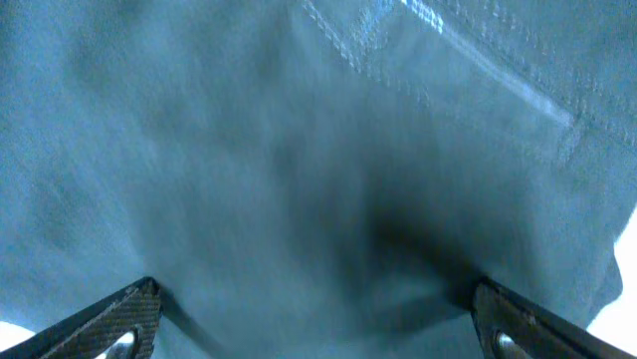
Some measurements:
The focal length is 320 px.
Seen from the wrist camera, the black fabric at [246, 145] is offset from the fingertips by 2.0 centimeters to the left.
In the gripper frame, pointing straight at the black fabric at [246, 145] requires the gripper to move up.
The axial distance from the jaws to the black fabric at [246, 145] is 1.5 centimeters.
